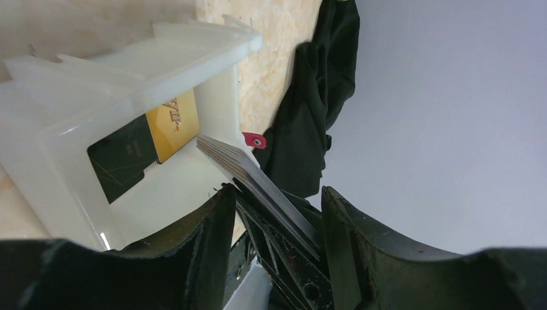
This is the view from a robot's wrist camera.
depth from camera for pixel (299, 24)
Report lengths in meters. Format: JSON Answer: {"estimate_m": 0.456}
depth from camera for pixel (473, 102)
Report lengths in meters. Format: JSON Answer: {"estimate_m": 0.621}
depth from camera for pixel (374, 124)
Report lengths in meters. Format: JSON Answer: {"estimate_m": 0.734}
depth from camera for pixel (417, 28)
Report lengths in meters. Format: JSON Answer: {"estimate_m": 0.616}
